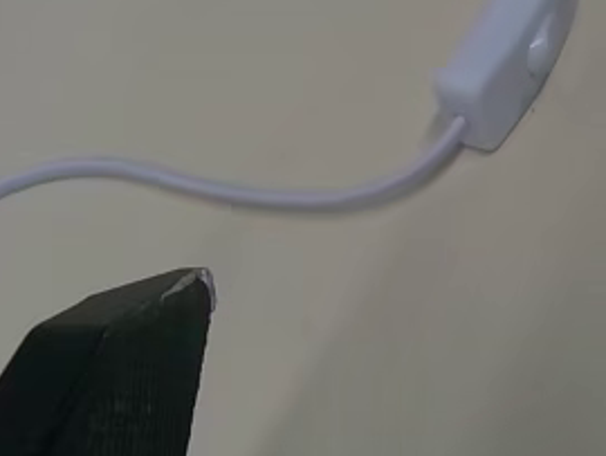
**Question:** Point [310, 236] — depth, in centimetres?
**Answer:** 21.6 centimetres

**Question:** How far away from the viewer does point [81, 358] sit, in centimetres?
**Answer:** 7.6 centimetres

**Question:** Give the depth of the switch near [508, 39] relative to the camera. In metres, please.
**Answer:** 0.207 metres

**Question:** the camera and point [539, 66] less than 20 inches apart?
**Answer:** Yes

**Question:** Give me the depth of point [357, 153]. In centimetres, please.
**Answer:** 22.7 centimetres

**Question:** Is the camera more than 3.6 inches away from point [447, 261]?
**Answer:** Yes

